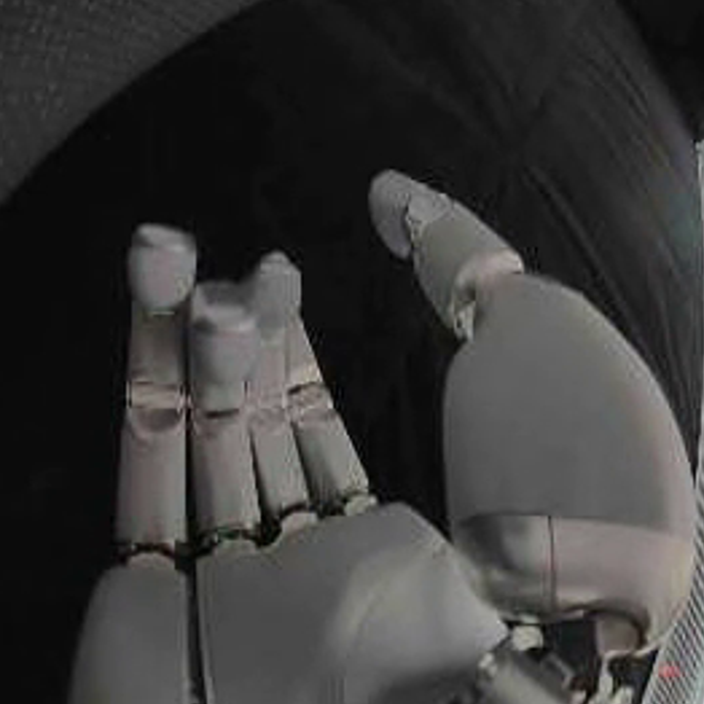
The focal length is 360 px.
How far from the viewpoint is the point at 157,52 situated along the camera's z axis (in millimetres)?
212

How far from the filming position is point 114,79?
0.19 metres

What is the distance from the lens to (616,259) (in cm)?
93.3

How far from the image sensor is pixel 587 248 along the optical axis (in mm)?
874
